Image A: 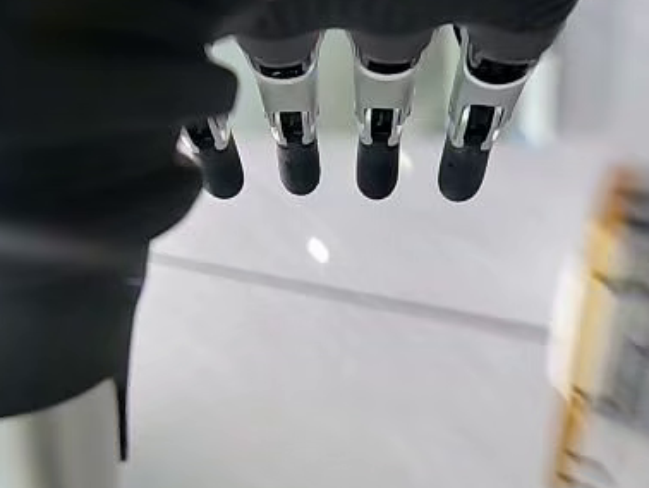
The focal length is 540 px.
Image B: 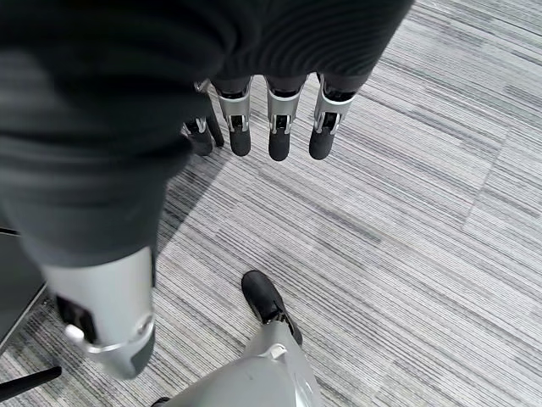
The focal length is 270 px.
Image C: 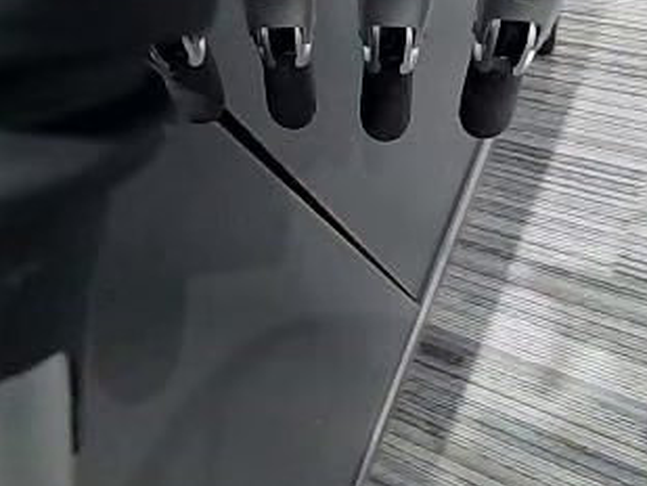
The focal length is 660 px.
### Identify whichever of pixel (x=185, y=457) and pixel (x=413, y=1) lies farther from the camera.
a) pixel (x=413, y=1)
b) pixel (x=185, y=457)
b

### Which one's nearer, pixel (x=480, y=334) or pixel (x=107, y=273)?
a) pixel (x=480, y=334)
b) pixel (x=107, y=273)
b

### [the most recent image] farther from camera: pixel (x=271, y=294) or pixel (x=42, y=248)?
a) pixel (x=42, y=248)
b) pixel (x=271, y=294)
b

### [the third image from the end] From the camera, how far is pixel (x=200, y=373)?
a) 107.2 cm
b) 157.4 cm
a

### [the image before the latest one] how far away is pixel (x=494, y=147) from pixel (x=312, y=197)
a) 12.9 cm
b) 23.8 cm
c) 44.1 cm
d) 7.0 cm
c

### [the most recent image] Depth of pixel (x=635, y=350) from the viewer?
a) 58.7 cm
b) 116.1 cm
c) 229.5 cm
a

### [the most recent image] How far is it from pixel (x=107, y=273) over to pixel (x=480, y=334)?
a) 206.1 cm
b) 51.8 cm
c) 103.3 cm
b

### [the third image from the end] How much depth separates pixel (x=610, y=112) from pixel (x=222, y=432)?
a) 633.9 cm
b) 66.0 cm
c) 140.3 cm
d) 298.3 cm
b

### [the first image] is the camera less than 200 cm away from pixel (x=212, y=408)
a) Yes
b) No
a

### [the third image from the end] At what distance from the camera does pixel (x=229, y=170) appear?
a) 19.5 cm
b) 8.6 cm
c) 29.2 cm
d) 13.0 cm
a

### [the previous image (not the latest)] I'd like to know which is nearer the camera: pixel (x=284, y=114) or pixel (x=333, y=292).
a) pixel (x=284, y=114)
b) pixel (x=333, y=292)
a

